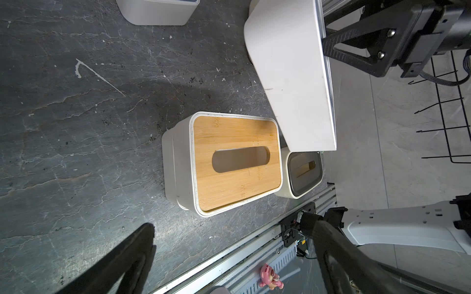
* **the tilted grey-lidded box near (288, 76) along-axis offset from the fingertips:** 11.5 centimetres
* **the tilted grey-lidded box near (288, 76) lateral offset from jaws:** right 5.5 centimetres
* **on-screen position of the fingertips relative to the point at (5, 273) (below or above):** above
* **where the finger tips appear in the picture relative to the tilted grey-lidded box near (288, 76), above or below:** below
